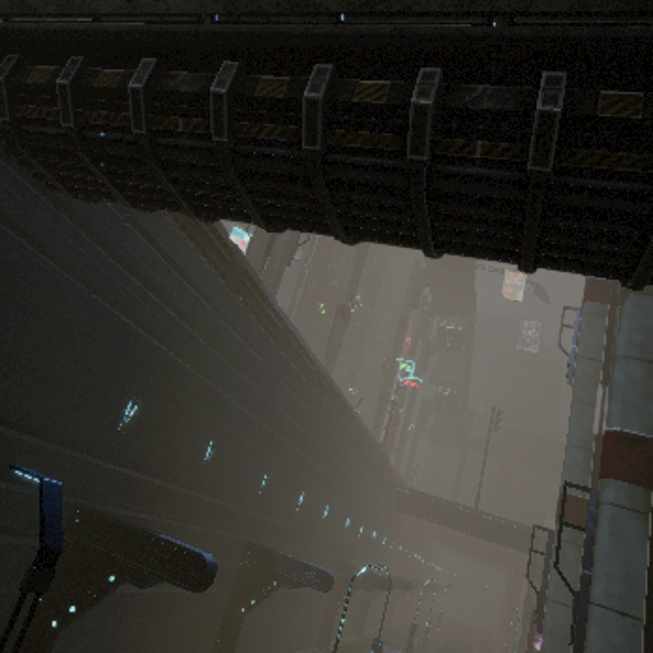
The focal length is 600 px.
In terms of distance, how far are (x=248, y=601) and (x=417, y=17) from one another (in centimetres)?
2274

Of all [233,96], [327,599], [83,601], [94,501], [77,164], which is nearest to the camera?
[233,96]

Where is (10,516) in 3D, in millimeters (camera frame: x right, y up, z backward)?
(-6390, -3741, -12260)

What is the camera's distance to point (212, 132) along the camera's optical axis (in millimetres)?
7698

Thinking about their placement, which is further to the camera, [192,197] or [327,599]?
[327,599]

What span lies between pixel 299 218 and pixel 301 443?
848 inches

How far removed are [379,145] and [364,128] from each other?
1.01 ft

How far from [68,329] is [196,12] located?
7.65 metres

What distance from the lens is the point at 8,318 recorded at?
36.6 ft

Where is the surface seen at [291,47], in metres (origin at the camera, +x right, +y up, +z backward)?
(-0.46, 3.64, -7.37)

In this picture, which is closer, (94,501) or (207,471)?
(94,501)

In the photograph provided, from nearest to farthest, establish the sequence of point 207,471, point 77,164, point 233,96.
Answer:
1. point 233,96
2. point 77,164
3. point 207,471

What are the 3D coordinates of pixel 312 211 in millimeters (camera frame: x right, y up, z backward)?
(-233, 1766, -8846)

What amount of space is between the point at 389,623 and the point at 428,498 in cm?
1760

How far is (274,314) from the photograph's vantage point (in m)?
24.4

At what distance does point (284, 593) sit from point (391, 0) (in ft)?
97.8

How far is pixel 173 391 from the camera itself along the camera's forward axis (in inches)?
684

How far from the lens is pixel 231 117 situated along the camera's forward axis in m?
7.65

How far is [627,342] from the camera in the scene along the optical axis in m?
15.3

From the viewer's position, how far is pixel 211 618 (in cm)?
2385

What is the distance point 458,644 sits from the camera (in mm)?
76204

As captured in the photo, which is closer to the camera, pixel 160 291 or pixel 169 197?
pixel 169 197

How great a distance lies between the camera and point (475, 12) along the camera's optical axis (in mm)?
6949
